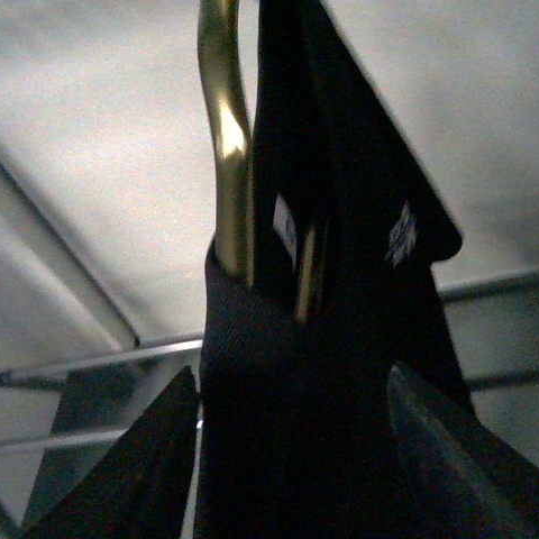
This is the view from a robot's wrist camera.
| wrist-cam gripper alignment to the brass hook at <224, 135> | Left by 1.3 centimetres / up by 4.7 centimetres |
| approach-axis distance from the fingertips to the brass hook at <224, 135> | 2.6 centimetres |
